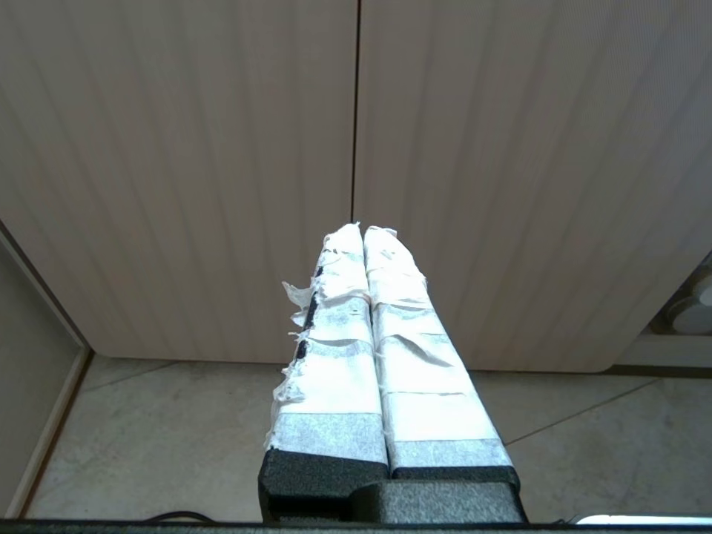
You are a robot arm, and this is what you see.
The actual distance between point (586,496) and point (75,174) is close to 31.6 in.
The camera is separated from point (543,173) by 19.7 in.
Point (75,174) sits 19.6 in from the camera.
The range from the camera to point (368,47) is 15.8 in.
In camera coordinates, point (161,362) has a depth of 33.3 in.
Along the camera's viewing axis, point (586,496) is 28.7 in out.
In this photo, of point (71,236) and point (7,95), the more distant one is point (71,236).
